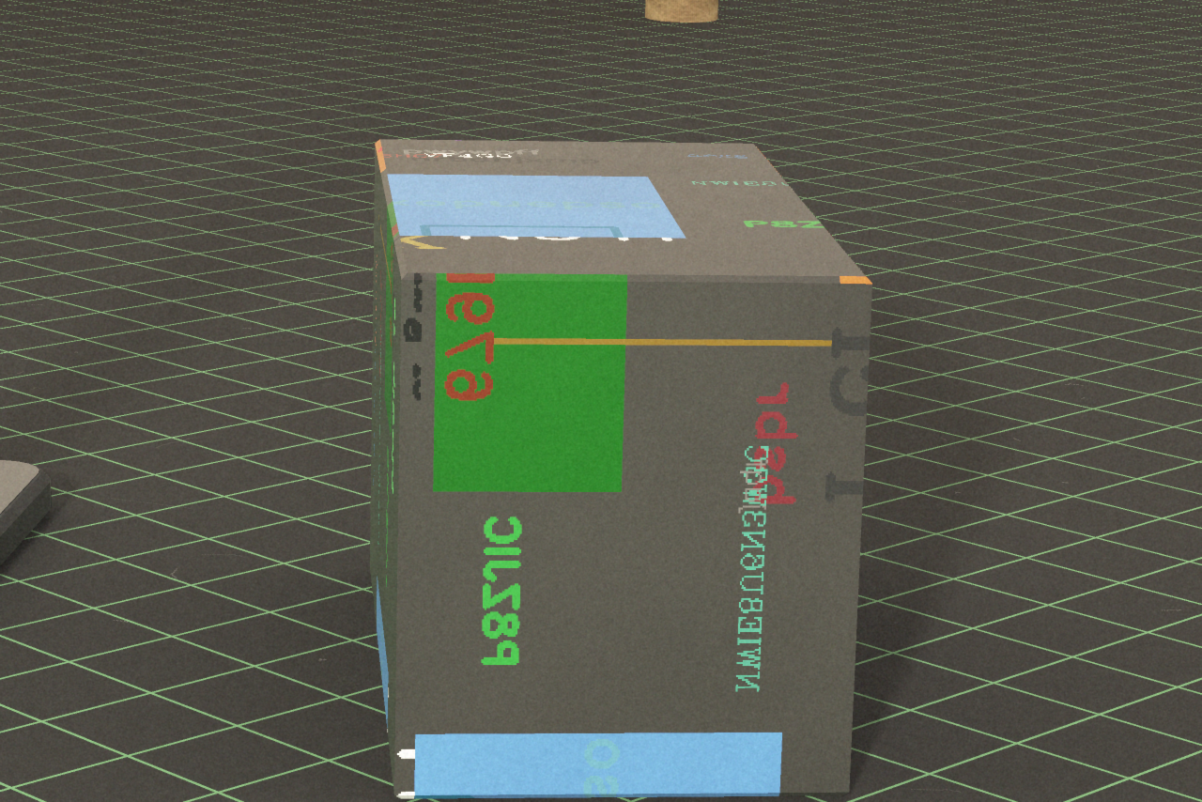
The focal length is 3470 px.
The point at (513, 27) sits deeper in the scene than the point at (769, 481), by 32.4 inches.
The direct distance between the box seen at (613, 472) and the point at (305, 312) works out to 13.0 inches.
The distance of the point at (378, 299) from the point at (513, 27) is about 29.8 inches.
In camera coordinates, the box seen at (613, 472) has a depth of 18.5 inches.
The point at (769, 481) and the point at (710, 16) sit about 34.3 inches from each other.
The range from the camera to the point at (710, 16) is 52.3 inches.
The camera sees the point at (546, 275) at a depth of 18.3 inches.
In the real scene, the point at (546, 275) and the point at (516, 755) are separated by 2.7 inches, point to point.
